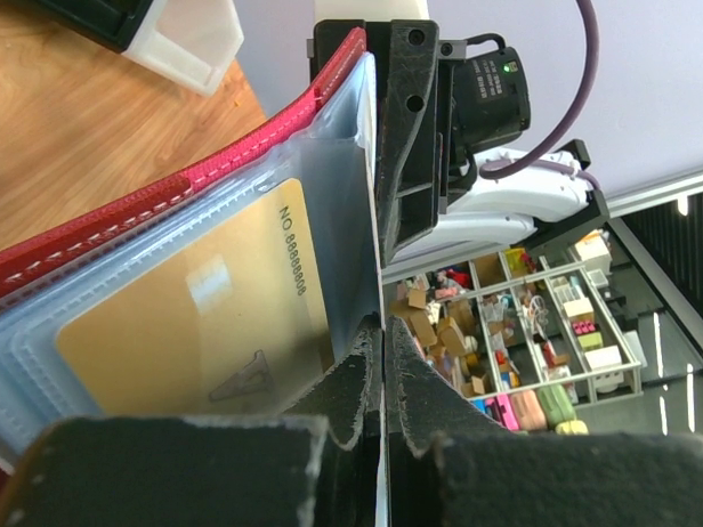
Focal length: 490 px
How far from the camera would you say the gold credit card at 204,319 is? Measure in mm.
=> 106 millimeters
How far away from the viewer does the spot at 85,311 sit? Measure in mm.
=> 87 millimeters
Estimate the camera's range to the spot at 451,302. Measure in mm.
=> 4989 millimeters
Tell which is farther away: the spot at 514,389 or the spot at 169,244.
=> the spot at 514,389
Quick sanity check: the spot at 293,364 more than 90 millimeters out from the camera? Yes or no?
=> yes
